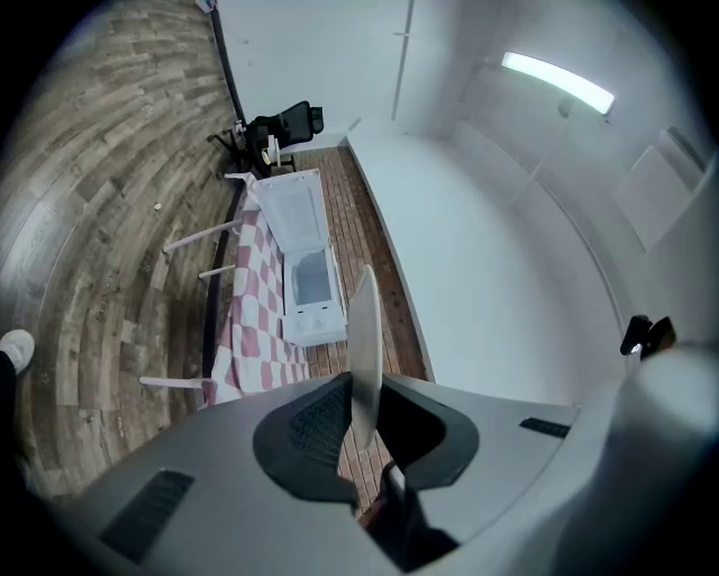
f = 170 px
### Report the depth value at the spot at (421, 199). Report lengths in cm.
Approximately 134.8cm

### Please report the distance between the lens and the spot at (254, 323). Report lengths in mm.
Approximately 435mm

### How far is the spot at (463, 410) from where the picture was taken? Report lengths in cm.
Approximately 5.4cm

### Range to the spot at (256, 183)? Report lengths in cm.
Approximately 49.5cm

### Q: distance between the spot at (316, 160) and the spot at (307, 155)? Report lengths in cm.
Approximately 22.4cm

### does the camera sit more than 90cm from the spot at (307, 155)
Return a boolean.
True

